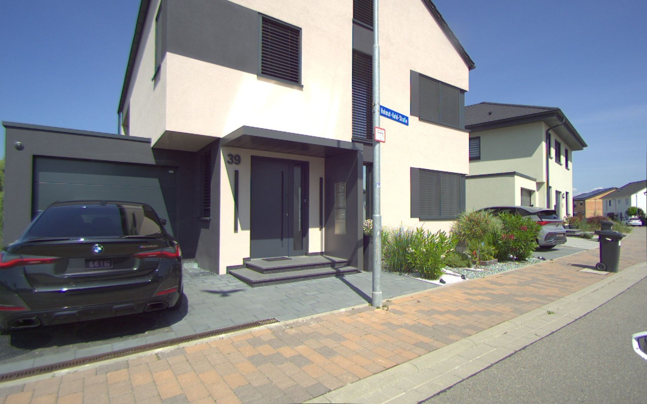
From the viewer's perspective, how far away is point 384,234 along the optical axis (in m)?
8.40

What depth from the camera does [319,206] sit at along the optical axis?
813 centimetres

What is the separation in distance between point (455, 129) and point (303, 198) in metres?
6.55

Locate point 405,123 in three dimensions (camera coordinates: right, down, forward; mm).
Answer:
(1352, -1336, 5653)

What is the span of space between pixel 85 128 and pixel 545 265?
1098cm

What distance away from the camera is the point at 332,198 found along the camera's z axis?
26.0 ft

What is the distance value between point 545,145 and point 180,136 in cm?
1781

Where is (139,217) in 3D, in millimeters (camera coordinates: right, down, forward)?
(-3585, 241, 6363)

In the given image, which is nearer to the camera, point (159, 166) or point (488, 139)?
point (159, 166)

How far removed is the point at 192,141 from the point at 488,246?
7.92 metres

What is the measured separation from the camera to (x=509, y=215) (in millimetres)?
9143

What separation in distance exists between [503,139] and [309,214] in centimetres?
1470

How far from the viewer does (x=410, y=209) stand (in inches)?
395

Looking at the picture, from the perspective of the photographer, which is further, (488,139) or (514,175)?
(488,139)

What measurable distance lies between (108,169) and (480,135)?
1804 centimetres

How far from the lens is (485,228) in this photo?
30.8ft

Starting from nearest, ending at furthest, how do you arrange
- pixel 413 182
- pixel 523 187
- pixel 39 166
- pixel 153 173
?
pixel 39 166, pixel 153 173, pixel 413 182, pixel 523 187

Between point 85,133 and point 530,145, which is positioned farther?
point 530,145

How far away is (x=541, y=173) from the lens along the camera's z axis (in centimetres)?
1707

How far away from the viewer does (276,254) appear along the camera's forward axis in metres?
7.62

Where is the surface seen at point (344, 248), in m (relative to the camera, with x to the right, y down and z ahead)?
(0.42, 0.95, 7.48)

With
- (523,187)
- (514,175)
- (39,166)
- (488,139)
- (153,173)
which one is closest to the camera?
(39,166)

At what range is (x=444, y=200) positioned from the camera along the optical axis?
11.1 meters
